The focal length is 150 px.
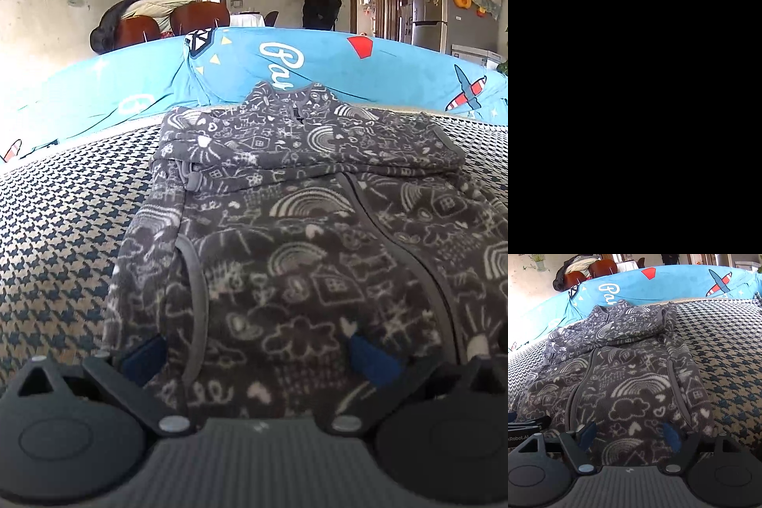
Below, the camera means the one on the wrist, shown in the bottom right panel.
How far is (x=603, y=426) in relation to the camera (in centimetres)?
15.7

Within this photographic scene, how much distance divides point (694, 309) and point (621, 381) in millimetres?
377

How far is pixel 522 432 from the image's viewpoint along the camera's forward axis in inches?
4.62

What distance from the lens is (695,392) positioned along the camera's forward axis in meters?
0.153

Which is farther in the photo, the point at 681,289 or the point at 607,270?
the point at 607,270

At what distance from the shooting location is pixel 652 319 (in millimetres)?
342

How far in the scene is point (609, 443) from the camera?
145 mm

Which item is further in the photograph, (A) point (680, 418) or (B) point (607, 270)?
(B) point (607, 270)

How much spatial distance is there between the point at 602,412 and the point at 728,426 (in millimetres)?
152

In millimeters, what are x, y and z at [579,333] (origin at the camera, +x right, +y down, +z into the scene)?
(-166, -147, 409)

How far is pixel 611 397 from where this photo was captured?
17.8 centimetres

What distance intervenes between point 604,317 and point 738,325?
40.3cm

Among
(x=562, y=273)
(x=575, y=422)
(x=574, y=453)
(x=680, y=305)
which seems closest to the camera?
(x=574, y=453)

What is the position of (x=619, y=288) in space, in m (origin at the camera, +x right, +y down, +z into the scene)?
(-0.056, -0.365, 0.498)

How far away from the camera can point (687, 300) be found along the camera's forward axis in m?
0.481

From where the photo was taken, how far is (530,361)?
1.390ft

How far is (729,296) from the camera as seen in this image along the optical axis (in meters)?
0.465

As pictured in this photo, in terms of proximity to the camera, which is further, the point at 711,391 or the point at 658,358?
the point at 658,358

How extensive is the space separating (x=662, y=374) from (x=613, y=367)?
9.3 cm

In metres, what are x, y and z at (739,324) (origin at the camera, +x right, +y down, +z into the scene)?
(0.270, -0.150, 0.292)

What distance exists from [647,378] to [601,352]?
13.8cm

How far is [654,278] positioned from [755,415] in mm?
561

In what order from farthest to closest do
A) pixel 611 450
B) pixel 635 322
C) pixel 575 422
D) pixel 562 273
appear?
pixel 562 273
pixel 635 322
pixel 575 422
pixel 611 450
